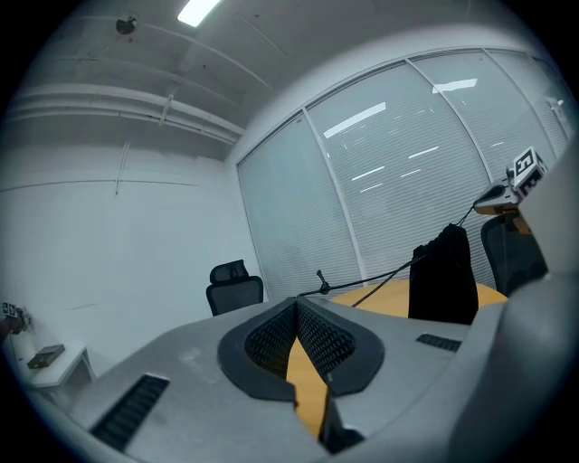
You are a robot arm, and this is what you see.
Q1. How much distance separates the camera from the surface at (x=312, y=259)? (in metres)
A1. 1.15 m

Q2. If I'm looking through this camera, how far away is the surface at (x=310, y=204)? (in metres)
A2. 1.12 m

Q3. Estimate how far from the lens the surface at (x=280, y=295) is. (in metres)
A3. 1.41 m

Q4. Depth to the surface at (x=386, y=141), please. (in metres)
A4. 0.74 m

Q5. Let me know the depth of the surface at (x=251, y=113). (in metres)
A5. 1.41 m

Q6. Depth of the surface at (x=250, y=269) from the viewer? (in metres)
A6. 1.49 m

